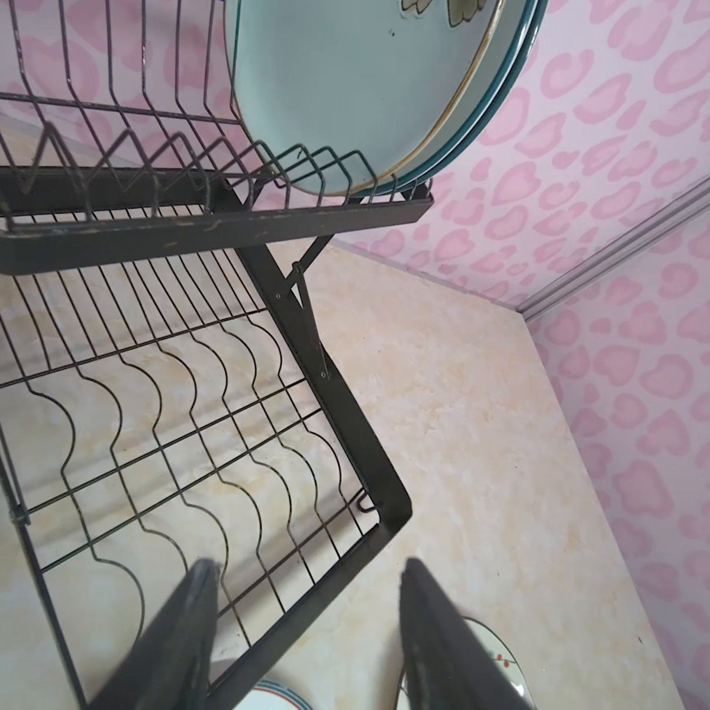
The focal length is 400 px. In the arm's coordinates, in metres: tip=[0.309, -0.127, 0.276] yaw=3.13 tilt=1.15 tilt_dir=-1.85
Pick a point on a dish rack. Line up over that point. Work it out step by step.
Dish rack: pixel (180, 439)
Where the gripper would land: (119, 624)
Error right in the picture ≈ 0.016 m
Error up in the picture ≈ 0.131 m
Picture right, in the arm's axes = (cos(yaw), sin(yaw)) = (cos(3.13), sin(3.13)) = (-1.000, 0.012)
Picture up, in the arm's axes = (-sin(yaw), cos(yaw)) = (-0.012, -1.000)
Move = error right · picture right + error up · picture up = 0.016 · (-1.000, 0.012) + 0.131 · (-0.012, -1.000) = (-0.018, -0.131) m
Goal = tip + move = (0.309, -0.127) + (-0.018, -0.131) = (0.291, -0.258) m
Distance to move = √((-0.018)² + (-0.131)²) = 0.132 m
Lined up to begin with (within 0.02 m)? 0.132 ≥ 0.02, so no
